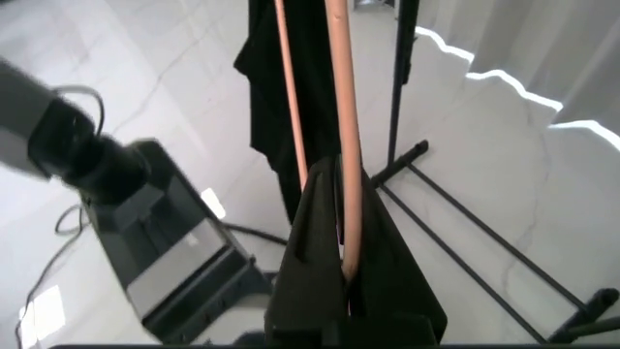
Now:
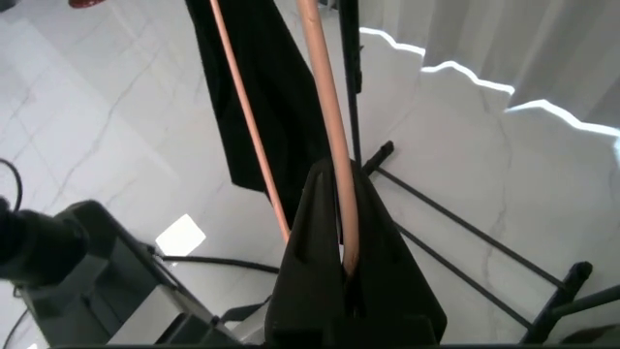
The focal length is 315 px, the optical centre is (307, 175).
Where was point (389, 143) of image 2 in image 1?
[424, 142]
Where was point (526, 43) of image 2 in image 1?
[583, 58]
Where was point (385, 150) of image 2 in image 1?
[419, 148]
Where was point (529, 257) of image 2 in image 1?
[552, 274]
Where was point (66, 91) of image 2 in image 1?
[121, 55]
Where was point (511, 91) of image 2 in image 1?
[558, 108]
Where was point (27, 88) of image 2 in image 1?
[86, 48]
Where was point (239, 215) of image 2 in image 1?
[268, 191]
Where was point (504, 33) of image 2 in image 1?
[561, 46]
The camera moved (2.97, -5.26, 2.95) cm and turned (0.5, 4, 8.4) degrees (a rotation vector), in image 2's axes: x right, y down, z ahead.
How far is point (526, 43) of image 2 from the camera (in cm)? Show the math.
Match in image 1: (583, 58)
Lens distortion: too large to triangulate
Estimated depth ≈ 111.1 cm
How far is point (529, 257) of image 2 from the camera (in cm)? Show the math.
Match in image 1: (552, 274)
Lens distortion: small
With the camera's turn undone = (552, 274) rotated by (-0.5, -4, -8.4) degrees = (530, 238)
Shift in y = 238 - 257 = -19 px
Pixels from centre = 238 - 175 = 63 px
Depth = (focal length × move down - pixels from centre × move ahead) / shift = (315 × (-5.26) - 63 × 2.95) / (-19) = (-1656.9 - 185.85) / (-19) = -1842.75 / (-19) = 97.0 cm
